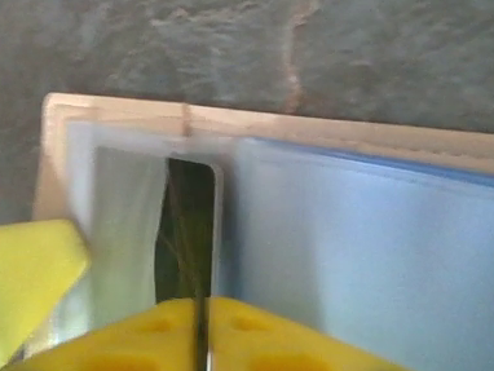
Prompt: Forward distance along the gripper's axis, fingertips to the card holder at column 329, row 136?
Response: Around 1.2 centimetres

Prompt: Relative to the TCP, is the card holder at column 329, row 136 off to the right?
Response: Yes

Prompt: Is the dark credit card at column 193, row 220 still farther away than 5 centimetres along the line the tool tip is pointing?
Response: No

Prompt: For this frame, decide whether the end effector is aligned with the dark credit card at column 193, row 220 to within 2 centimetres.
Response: Yes

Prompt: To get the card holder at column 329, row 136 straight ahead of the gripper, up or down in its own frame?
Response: Up

